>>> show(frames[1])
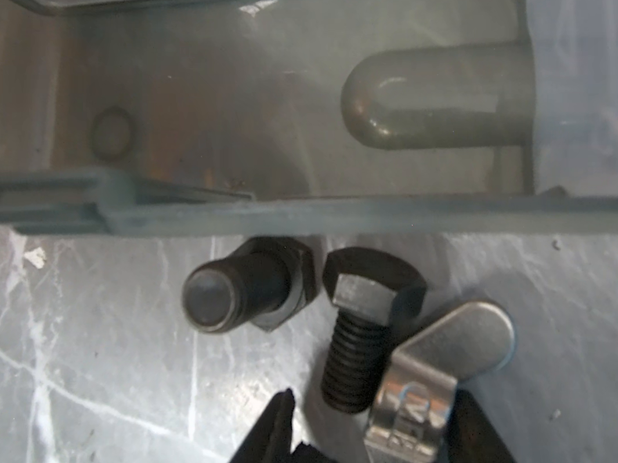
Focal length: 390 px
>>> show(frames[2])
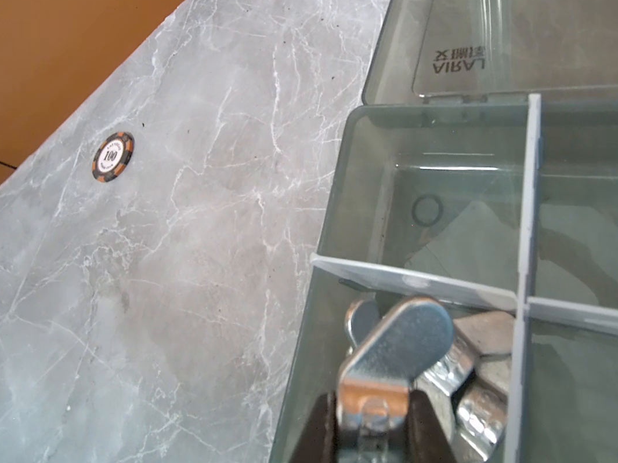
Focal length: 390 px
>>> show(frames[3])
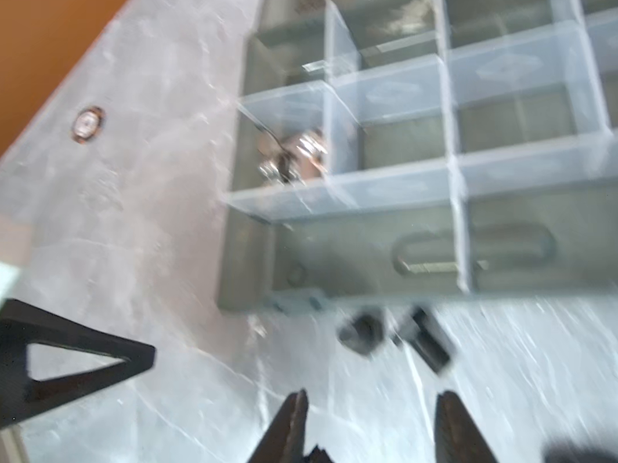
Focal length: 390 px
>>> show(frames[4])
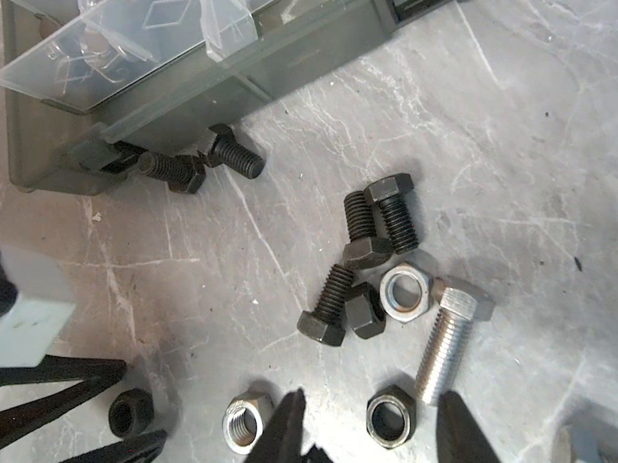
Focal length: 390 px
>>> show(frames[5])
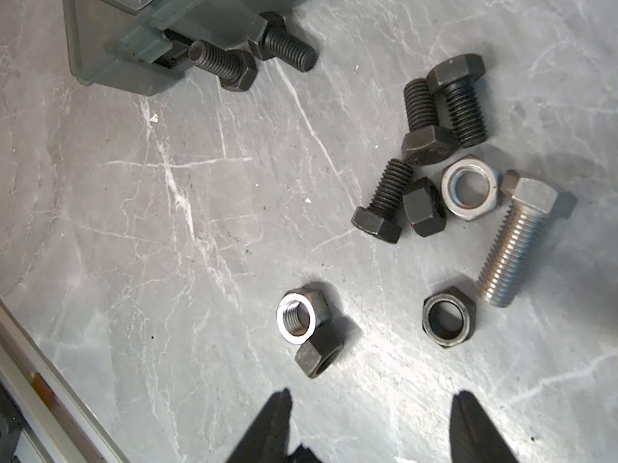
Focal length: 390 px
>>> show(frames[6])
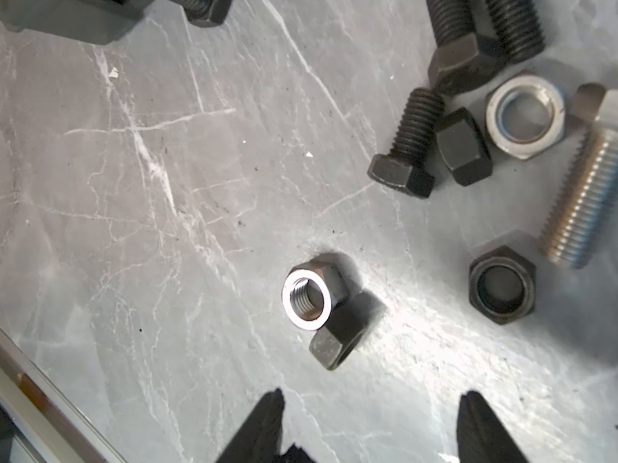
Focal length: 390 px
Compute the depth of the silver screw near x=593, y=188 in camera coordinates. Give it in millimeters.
99
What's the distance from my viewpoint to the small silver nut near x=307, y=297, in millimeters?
171
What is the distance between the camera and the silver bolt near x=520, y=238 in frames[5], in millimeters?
138
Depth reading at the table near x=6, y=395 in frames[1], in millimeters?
141
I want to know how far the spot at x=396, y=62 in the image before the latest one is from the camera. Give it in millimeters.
180
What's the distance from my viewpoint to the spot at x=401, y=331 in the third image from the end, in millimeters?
189
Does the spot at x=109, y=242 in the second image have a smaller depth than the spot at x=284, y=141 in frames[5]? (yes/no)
no
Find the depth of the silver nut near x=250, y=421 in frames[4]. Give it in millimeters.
218
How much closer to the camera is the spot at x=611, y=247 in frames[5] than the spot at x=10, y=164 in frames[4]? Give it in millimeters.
117
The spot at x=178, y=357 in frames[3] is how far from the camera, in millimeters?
318
